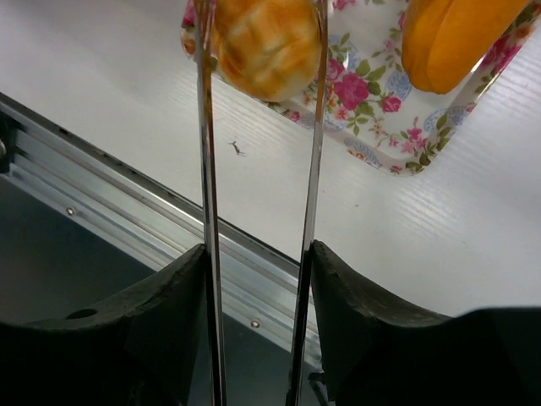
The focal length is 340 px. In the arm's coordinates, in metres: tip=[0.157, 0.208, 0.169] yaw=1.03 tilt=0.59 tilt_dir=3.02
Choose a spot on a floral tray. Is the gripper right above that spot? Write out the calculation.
Floral tray: at (393, 126)
Spot straight below the gripper: (310, 173)
Offset right in the image ≈ 0.062 m
Offset up in the image ≈ 0.039 m
Image right, in the arm's axes = (cos(yaw), sin(yaw)) = (cos(1.03), sin(1.03)) = (0.515, 0.857)
Image up, in the arm's axes = (-sin(yaw), cos(yaw)) = (-0.857, 0.515)
Move = offset right · image right + offset up · image up = 0.062 · (0.515, 0.857) + 0.039 · (-0.857, 0.515) = (-0.001, 0.073) m
Goal = tip + move = (0.157, 0.208) + (-0.001, 0.073) = (0.156, 0.281) m
Length of the move = √((-0.001)² + 0.073²) = 0.073 m
Lined up (within 0.02 m)? 0.073 ≥ 0.02, so no
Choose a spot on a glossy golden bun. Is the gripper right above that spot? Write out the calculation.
Glossy golden bun: at (265, 40)
Spot straight below the gripper: (310, 173)
Offset right in the image ≈ -0.020 m
Offset up in the image ≈ 0.095 m
Image right, in the arm's axes = (cos(yaw), sin(yaw)) = (cos(1.03), sin(1.03)) = (0.515, 0.857)
Image up, in the arm's axes = (-sin(yaw), cos(yaw)) = (-0.857, 0.515)
Move = offset right · image right + offset up · image up = -0.020 · (0.515, 0.857) + 0.095 · (-0.857, 0.515) = (-0.092, 0.032) m
Goal = tip + move = (0.157, 0.208) + (-0.092, 0.032) = (0.065, 0.240) m
Length of the move = √((-0.092)² + 0.032²) = 0.097 m
Lined up (within 0.02 m)? 0.097 ≥ 0.02, so no
